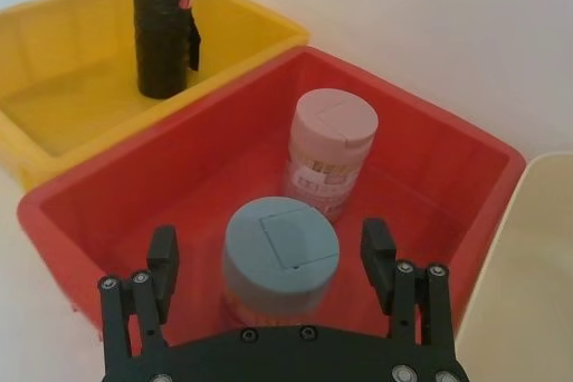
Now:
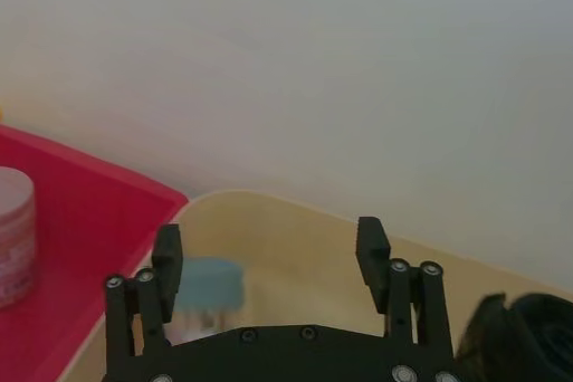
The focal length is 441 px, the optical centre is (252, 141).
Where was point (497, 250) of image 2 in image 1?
out of view
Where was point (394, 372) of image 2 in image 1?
on the gripper
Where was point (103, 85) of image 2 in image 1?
[399, 17]
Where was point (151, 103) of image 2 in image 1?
[452, 42]
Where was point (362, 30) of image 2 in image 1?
out of view
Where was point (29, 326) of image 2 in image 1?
[342, 247]
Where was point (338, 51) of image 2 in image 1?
out of view
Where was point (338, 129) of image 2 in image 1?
out of view
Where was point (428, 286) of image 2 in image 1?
on the gripper
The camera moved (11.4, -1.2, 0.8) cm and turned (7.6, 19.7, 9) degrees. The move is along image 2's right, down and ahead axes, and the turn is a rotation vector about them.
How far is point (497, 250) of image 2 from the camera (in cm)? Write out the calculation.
In image 1: out of view, so can't triangulate
Depth ≈ 36.2 cm
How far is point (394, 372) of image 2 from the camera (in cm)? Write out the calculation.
In image 1: it moves with the camera, so can't triangulate
Depth ≈ 10.0 cm
